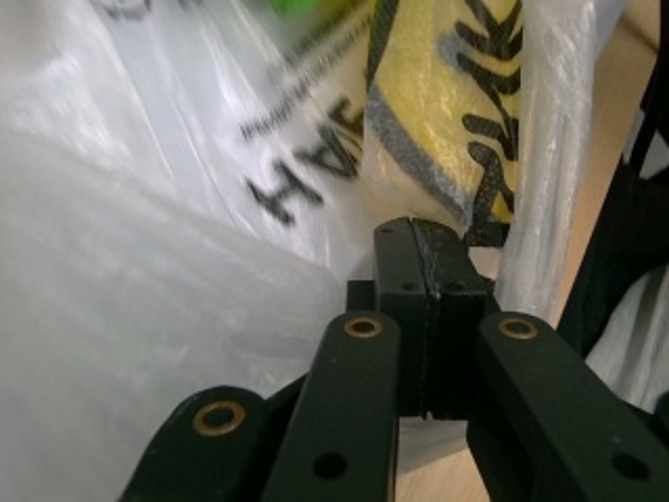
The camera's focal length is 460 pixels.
The image puts the point at <266, 24> at a depth of 11.7 centimetres.
The z-distance from the camera to the point at <247, 51> is 11.7 centimetres.
Checking the point at <601, 402> against the point at <203, 57>, the farther from the camera turns out to be the point at <203, 57>.
How much farther the point at <130, 70> is than the point at <561, 377> from the camera: 4.7 centimetres.
The distance from the camera to the point at <264, 32> comes out to 11.7 centimetres.
The straight-line distance between the point at <561, 377> and the point at <264, 32> is 10.5 centimetres.
